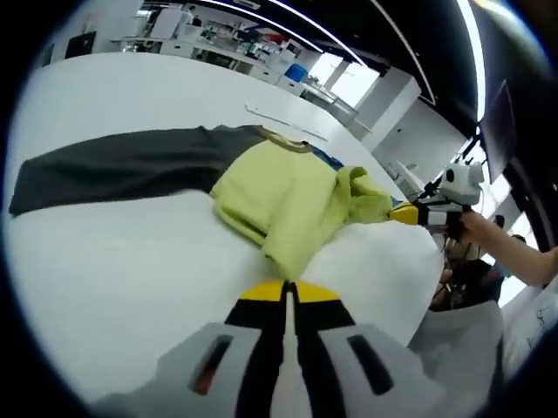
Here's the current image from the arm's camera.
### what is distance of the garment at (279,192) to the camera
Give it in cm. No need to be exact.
25 centimeters

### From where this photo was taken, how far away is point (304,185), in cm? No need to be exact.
22 centimeters

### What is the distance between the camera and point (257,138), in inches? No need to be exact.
13 inches

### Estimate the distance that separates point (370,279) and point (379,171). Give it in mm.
649 millimeters

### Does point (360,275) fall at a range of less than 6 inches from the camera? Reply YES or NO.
NO

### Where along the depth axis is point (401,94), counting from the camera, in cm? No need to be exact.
320 centimeters

